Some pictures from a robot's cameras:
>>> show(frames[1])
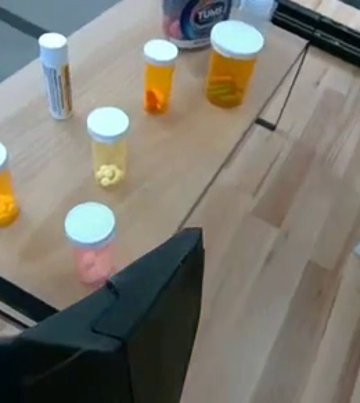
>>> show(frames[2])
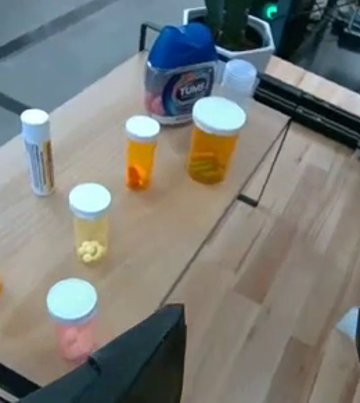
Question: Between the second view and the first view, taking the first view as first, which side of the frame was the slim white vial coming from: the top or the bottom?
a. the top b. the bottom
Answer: a.

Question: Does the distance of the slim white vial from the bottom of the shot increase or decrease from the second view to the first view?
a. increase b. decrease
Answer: a.

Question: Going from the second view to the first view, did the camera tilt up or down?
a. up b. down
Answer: b.

